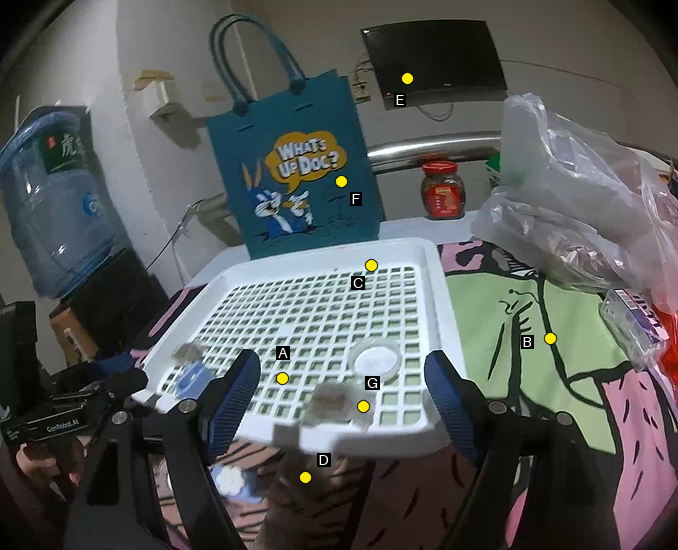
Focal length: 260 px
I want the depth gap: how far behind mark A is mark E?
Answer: 0.849 m
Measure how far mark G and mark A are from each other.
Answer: 0.083 m
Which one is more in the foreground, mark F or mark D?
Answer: Mark D
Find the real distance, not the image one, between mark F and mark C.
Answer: 0.166 m
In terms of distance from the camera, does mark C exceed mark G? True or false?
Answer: True
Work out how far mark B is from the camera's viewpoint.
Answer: 0.167 m
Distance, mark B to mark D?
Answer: 0.224 m
